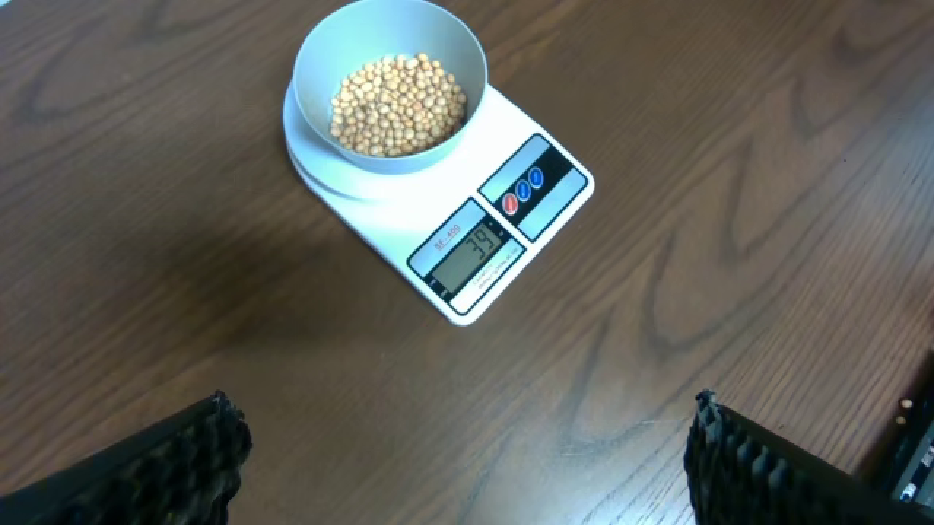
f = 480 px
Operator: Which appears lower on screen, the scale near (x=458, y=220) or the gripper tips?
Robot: the gripper tips
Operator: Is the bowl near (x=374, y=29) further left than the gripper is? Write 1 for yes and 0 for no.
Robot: 1
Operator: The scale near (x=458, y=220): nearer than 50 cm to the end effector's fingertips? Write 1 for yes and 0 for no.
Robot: 1
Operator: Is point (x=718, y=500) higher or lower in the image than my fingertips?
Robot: lower
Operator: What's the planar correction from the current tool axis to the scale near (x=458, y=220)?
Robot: left: 0.8 cm, down: 4.9 cm
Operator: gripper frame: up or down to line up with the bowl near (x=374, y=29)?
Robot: up
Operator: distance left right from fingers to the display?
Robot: right: 0.9 cm
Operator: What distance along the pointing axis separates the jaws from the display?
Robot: 23.6 cm
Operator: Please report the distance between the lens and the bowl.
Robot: 32.3 cm
